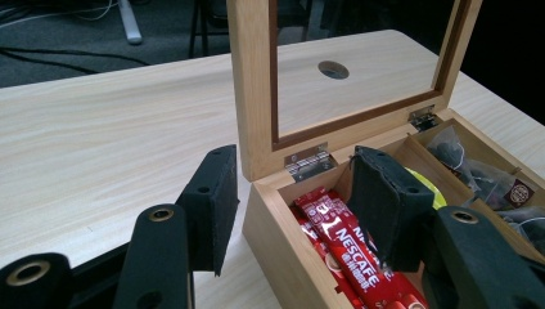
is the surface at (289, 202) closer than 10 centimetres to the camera no
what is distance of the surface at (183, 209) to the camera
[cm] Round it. 7 centimetres
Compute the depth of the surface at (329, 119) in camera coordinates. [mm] 211 millimetres
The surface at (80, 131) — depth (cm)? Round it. 28 centimetres
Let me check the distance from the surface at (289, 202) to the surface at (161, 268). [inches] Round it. 6 inches
